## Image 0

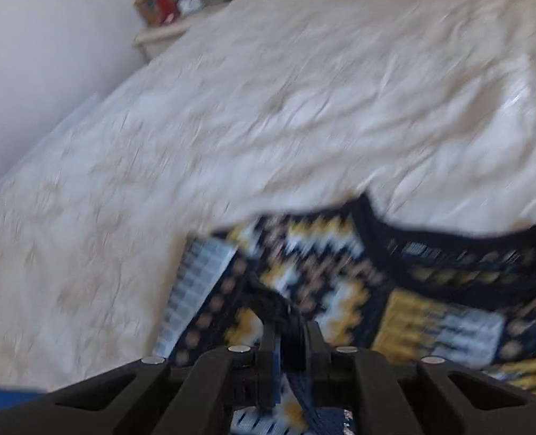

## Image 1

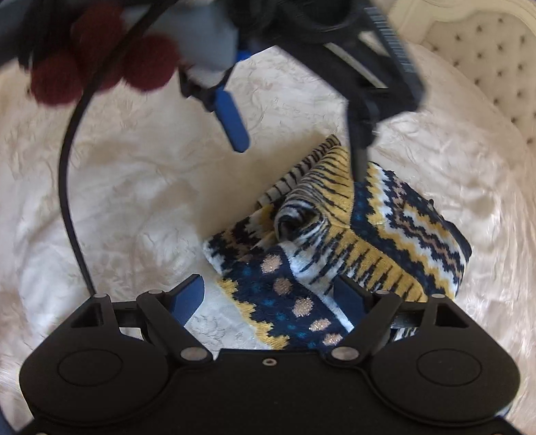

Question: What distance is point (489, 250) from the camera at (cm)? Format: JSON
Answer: {"estimate_cm": 31.1}

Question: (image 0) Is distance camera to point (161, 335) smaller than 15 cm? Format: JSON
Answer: {"estimate": false}

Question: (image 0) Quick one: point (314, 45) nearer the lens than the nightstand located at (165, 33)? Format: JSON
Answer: {"estimate": true}

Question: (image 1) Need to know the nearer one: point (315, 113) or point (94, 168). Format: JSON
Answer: {"estimate": "point (94, 168)"}

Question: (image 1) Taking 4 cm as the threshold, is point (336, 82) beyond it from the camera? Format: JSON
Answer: {"estimate": true}

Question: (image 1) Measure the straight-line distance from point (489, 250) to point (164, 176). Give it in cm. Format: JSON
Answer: {"estimate_cm": 49.3}

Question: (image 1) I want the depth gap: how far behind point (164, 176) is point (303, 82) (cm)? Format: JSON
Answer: {"estimate_cm": 16.4}

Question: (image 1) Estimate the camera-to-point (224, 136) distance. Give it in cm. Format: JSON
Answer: {"estimate_cm": 27.5}

